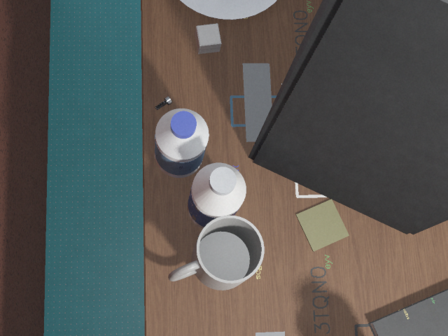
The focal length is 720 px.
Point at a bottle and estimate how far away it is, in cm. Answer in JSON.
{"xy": [215, 193], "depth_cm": 80.1}
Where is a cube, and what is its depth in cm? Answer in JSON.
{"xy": [208, 38], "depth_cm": 96.9}
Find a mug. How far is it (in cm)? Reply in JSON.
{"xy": [224, 254], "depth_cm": 92.7}
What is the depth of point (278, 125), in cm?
79.7
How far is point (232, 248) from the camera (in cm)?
93.0
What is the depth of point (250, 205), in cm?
95.1
